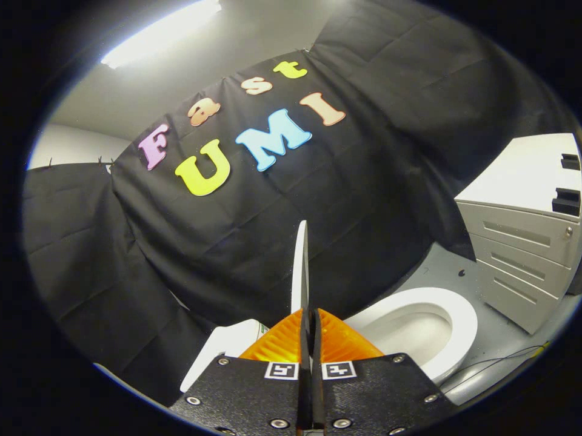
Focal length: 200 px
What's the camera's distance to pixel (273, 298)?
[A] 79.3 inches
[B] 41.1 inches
[B]
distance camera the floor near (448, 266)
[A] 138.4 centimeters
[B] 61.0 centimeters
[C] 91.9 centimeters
[C]
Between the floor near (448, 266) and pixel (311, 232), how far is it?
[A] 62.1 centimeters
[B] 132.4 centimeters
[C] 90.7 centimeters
[C]
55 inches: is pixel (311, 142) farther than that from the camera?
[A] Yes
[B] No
[B]
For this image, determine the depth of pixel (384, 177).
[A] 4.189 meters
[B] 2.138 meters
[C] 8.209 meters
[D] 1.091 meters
[D]
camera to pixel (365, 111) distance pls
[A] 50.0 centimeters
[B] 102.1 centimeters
[B]
